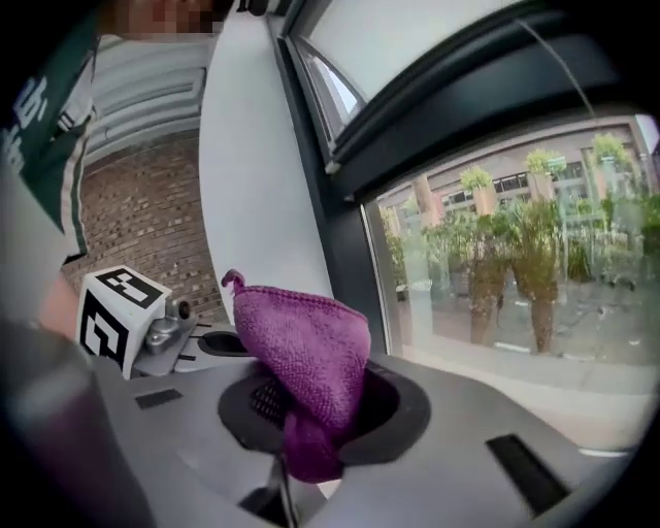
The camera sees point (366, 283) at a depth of 15 in.
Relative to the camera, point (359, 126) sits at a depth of 8 in.
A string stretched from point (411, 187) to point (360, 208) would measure 6 in.
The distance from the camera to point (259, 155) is 12 in.
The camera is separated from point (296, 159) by 13 in.
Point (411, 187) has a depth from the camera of 10 in.
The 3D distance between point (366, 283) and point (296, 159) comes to 14 in.
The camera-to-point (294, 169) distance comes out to 13 in.
